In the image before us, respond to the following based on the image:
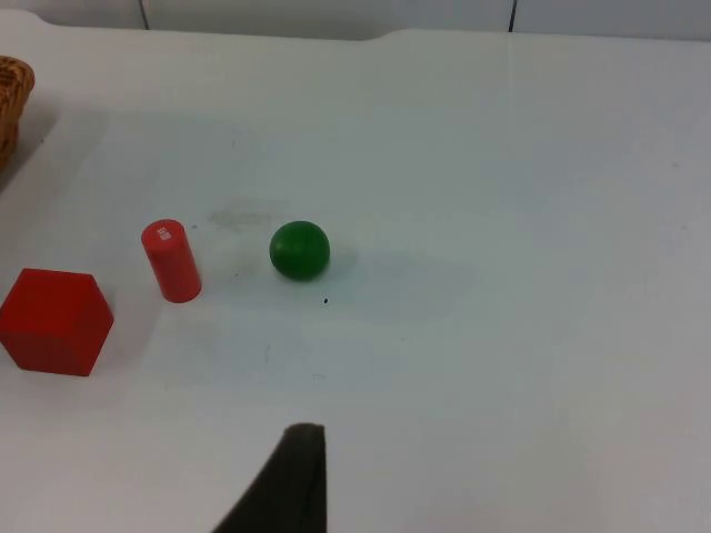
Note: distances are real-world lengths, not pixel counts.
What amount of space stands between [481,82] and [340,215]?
0.232 meters

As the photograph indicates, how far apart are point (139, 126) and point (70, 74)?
0.118m

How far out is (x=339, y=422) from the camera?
17.04 inches

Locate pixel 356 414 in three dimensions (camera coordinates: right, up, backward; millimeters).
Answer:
(1, -83, -436)

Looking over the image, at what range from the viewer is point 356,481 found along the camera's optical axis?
1.335 ft

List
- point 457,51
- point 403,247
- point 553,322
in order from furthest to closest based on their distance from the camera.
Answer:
point 457,51
point 403,247
point 553,322

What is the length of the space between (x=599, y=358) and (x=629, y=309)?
2.07 inches

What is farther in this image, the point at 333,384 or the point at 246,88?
the point at 246,88

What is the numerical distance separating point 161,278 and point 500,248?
0.256 metres

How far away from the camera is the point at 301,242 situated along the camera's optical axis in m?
0.487

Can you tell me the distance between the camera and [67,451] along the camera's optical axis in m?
0.421

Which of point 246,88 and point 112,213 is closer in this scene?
point 112,213

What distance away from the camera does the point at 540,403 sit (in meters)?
0.441

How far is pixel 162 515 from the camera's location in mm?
395

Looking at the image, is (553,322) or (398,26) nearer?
(553,322)

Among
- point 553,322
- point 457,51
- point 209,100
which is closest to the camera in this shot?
point 553,322

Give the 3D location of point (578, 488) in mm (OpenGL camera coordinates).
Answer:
(133, -120, -404)

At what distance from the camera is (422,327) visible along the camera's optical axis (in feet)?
1.579

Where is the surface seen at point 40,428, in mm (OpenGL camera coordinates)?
(-198, -90, -432)

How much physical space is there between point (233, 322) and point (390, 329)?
0.368ft

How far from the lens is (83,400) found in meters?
0.444

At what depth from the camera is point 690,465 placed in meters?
0.413

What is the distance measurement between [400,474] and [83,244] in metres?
0.307
